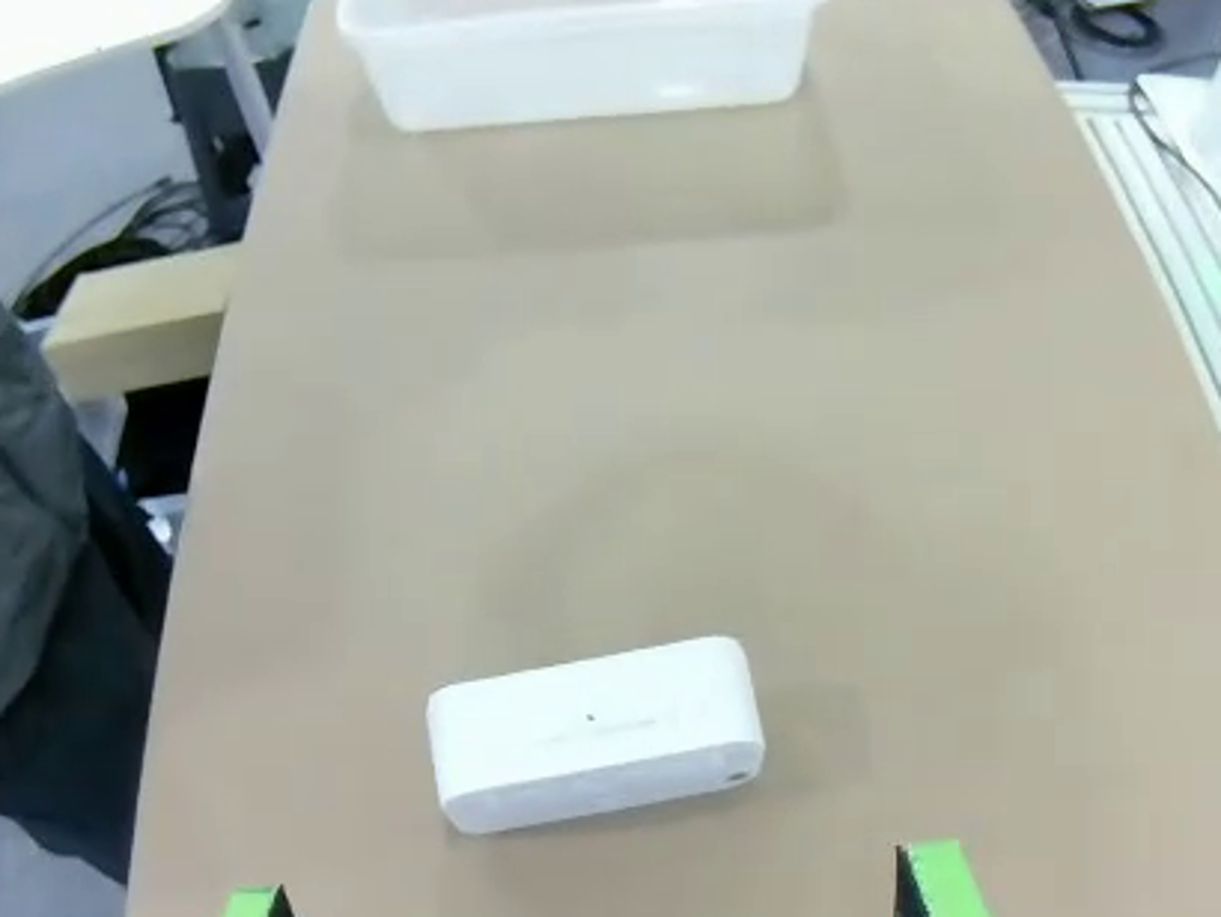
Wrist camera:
Along the viewing direction, how far away is the bare white clock, in cm?

42.6 cm.

what length is the bare white clock
I need it in cm.

13.1 cm.

